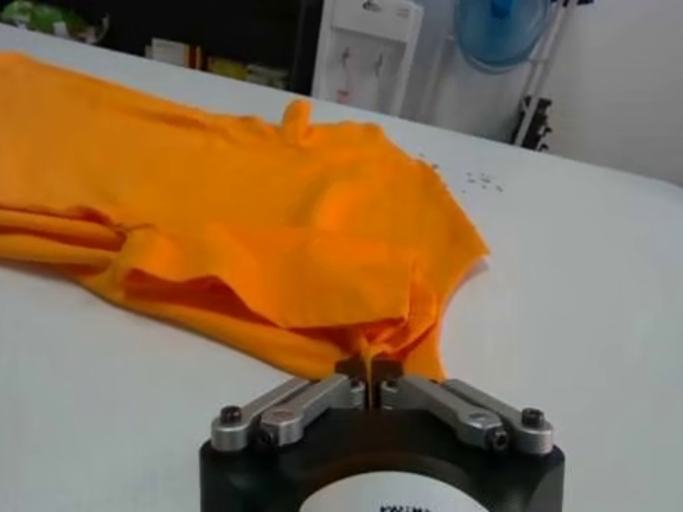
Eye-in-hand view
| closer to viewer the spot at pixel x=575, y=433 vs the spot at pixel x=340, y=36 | the spot at pixel x=575, y=433 |
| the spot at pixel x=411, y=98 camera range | 168.2cm |
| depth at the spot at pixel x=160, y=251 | 26.8cm |
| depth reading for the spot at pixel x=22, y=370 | 19.1cm |
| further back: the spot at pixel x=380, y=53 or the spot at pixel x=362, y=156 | the spot at pixel x=380, y=53 |
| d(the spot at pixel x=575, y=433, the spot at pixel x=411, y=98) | 161.8cm |
